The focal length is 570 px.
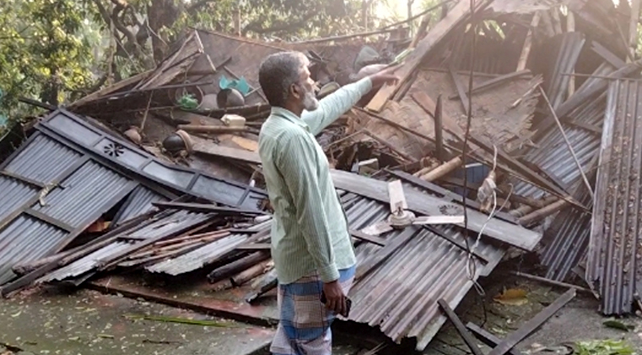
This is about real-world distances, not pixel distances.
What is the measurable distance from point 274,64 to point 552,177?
177 inches

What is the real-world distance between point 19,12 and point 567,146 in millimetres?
10509

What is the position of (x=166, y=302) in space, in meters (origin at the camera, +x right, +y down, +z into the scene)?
(-1.20, 0.96, 4.38)

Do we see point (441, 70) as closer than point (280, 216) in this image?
No

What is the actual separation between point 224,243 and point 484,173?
301 cm

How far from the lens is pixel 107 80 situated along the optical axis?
11567 mm

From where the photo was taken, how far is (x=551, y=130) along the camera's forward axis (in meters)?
7.10

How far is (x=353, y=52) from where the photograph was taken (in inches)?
420

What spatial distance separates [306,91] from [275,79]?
0.16m

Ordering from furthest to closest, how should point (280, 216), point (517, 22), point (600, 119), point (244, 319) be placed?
point (517, 22), point (600, 119), point (244, 319), point (280, 216)

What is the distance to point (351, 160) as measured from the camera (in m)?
6.83

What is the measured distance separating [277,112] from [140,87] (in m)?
6.62

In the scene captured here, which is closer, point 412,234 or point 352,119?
point 412,234

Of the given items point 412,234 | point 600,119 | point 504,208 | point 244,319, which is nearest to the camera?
point 244,319

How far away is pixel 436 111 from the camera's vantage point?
19.2 ft

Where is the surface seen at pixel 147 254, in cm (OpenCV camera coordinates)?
(-154, 68, 504)

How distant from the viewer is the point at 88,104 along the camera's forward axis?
27.0 feet

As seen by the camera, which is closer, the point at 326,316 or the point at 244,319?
the point at 326,316

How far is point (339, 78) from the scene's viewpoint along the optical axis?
30.7 feet

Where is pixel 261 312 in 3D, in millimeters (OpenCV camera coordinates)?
(-423, 952, 3997)

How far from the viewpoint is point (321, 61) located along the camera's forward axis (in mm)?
10005

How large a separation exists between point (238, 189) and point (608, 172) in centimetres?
403

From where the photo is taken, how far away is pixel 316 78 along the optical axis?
32.6 feet
